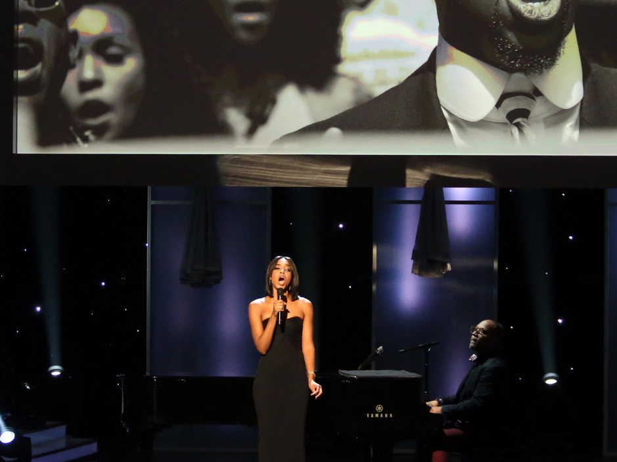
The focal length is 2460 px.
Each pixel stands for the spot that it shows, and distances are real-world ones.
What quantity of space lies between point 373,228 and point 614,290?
2.04 m

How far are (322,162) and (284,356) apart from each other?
8.74 ft

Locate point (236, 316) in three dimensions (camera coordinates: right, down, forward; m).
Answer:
(-0.60, 0.71, 20.52)

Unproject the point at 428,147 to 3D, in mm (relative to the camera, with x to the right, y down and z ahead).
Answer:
(730, -508, 14908)

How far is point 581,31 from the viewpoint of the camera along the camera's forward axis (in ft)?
48.7

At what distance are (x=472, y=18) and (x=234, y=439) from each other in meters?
6.23

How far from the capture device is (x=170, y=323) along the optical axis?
67.6 ft

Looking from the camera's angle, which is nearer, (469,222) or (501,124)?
(501,124)

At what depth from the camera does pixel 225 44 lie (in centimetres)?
1515

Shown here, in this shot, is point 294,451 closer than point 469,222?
Yes

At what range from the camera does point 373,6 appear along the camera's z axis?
15.0m

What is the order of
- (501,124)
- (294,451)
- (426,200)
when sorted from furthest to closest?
(426,200) > (501,124) > (294,451)

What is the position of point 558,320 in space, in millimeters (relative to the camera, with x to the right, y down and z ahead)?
(2024, 725, 19904)

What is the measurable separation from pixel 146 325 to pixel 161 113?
215 inches

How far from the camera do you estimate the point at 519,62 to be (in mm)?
14928

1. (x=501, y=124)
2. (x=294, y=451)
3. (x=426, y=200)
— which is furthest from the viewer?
(x=426, y=200)

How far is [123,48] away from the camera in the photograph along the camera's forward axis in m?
15.3

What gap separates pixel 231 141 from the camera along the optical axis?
15.1 meters

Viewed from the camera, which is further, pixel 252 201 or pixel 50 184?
pixel 252 201

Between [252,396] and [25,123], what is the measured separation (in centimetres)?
288

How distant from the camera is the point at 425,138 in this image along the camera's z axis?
14.9 m

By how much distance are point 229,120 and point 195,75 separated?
362 mm

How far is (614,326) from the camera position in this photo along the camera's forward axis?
20.1 m
